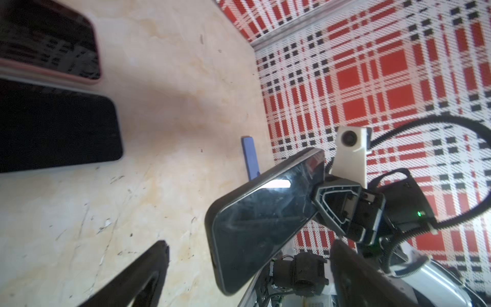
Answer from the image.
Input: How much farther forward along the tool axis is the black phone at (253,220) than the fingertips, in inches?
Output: 1.4
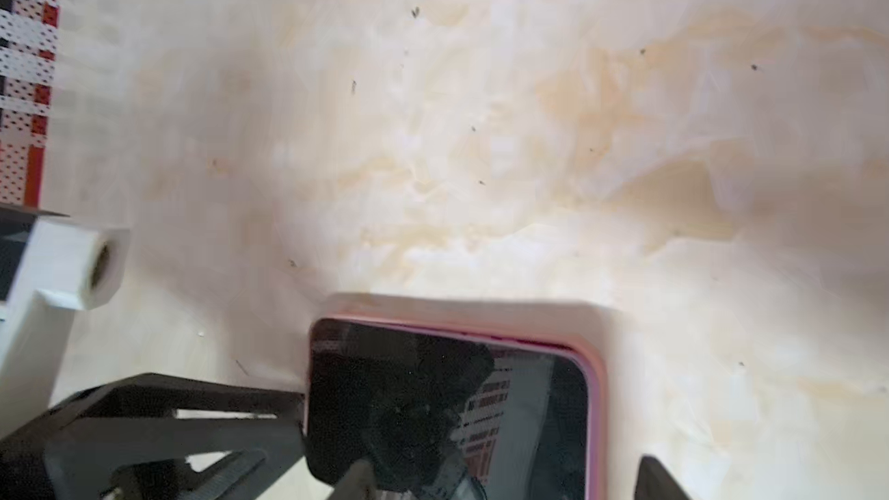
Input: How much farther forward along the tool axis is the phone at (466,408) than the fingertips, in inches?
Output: 2.7
